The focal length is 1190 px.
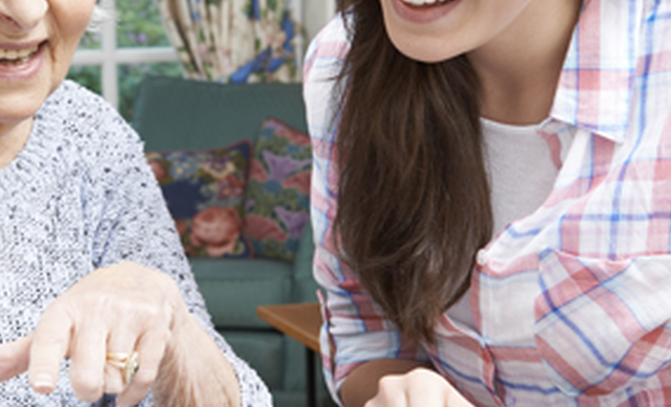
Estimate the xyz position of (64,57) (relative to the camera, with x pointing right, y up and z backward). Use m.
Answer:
(-0.23, 0.12, -0.97)

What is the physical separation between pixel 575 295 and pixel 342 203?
0.78 feet

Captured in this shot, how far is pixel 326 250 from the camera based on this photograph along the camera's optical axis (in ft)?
3.86

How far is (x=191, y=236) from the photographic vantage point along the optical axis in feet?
12.0

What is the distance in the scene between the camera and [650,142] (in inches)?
40.3

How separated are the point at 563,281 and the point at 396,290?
158mm

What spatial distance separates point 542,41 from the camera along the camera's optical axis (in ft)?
3.58

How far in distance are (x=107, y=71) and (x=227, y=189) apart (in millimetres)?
1180

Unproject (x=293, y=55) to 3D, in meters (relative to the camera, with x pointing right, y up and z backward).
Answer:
(-0.17, 0.59, -4.74)

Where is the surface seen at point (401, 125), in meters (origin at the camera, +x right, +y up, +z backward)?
(0.06, 0.07, -1.12)

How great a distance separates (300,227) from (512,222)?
100 inches

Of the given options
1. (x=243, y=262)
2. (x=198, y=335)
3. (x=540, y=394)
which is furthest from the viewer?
(x=243, y=262)

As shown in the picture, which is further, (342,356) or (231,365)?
(342,356)

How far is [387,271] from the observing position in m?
1.12

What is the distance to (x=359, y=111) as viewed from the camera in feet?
3.74

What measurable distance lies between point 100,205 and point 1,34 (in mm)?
227

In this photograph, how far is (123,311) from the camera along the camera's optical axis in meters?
0.76

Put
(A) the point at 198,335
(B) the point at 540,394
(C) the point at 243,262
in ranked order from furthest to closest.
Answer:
1. (C) the point at 243,262
2. (B) the point at 540,394
3. (A) the point at 198,335

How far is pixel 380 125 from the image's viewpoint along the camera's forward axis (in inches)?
44.3

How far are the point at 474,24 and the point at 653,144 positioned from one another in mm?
186

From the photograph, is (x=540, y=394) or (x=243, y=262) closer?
(x=540, y=394)

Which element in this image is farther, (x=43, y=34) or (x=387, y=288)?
(x=387, y=288)

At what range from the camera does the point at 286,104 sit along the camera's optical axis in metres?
4.10
